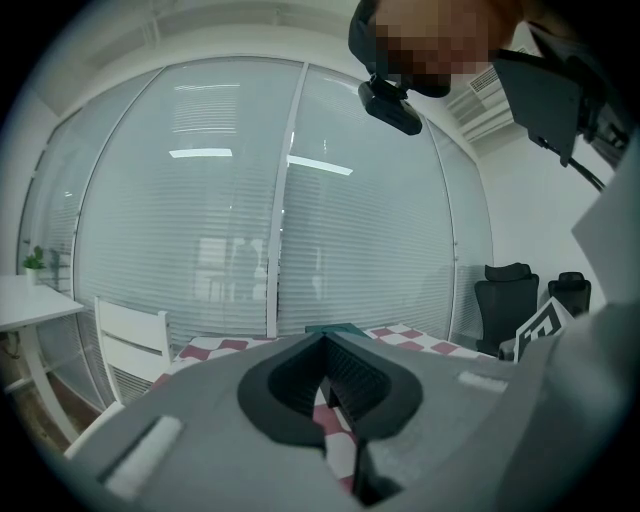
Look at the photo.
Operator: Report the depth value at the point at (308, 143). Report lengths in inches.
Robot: 21.0 inches
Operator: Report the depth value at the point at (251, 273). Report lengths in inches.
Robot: 17.6 inches
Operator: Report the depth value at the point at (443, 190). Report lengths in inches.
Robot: 30.8 inches
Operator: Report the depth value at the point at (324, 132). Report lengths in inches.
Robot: 21.9 inches
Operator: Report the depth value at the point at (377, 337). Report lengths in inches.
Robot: 18.4 inches
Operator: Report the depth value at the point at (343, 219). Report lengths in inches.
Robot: 22.0 inches
